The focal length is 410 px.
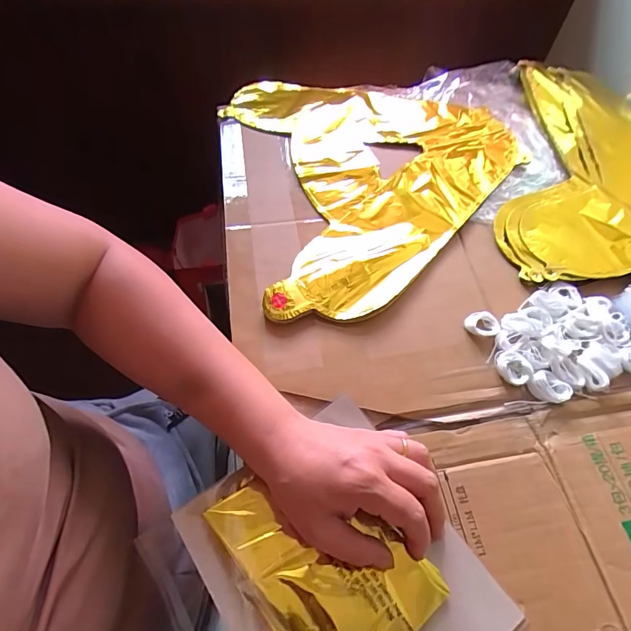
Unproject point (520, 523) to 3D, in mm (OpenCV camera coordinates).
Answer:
(153, 156, 307)

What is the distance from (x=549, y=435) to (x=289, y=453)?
0.730 feet

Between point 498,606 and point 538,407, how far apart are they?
156mm

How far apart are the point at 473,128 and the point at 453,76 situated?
0.365 ft

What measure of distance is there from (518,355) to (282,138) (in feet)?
1.331

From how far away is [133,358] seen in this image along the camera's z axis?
31.6 centimetres

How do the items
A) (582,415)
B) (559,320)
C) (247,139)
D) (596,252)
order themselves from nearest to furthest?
(582,415) < (559,320) < (596,252) < (247,139)

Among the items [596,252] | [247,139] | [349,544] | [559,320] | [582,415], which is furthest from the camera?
[247,139]

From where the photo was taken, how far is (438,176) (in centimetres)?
49.7

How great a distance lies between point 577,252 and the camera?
454mm

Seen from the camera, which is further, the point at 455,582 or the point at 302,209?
the point at 302,209

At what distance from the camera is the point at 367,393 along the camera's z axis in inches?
14.05

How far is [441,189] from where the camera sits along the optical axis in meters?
0.493

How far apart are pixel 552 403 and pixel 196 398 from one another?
0.976 ft

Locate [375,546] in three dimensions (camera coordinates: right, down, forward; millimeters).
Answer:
(40, 156, 277)

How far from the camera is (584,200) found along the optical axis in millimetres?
491

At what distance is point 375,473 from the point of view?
0.869 feet

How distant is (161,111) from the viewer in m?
0.737

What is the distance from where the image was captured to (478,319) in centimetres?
38.9

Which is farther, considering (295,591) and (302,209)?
(302,209)

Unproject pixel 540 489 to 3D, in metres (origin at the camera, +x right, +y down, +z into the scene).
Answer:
(0.175, 0.136, 0.320)

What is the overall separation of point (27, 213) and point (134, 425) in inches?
9.80

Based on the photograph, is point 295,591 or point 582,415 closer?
point 295,591
